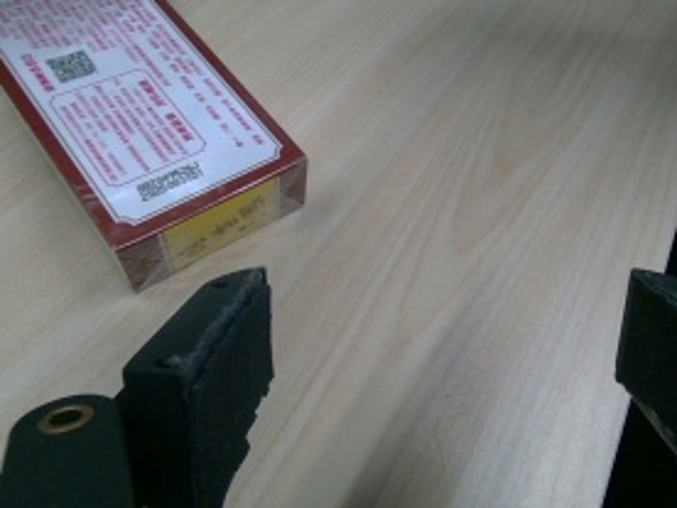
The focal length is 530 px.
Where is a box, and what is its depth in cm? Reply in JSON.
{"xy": [177, 160], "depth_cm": 14.8}
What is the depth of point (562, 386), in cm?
16.1
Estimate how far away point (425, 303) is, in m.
0.167
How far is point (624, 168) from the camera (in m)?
0.215
